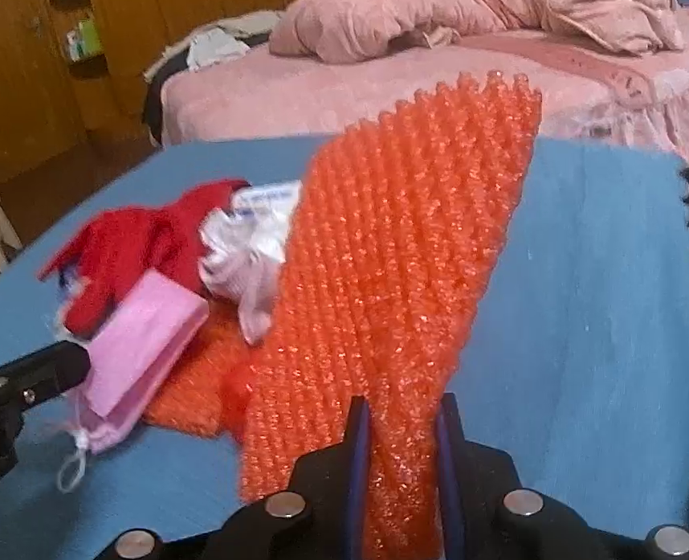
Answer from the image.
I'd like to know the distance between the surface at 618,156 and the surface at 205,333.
My estimate is 13.4 inches.
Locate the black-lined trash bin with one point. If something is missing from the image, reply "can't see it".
can't see it
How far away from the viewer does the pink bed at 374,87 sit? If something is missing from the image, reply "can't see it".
Looks like 31.6 inches.
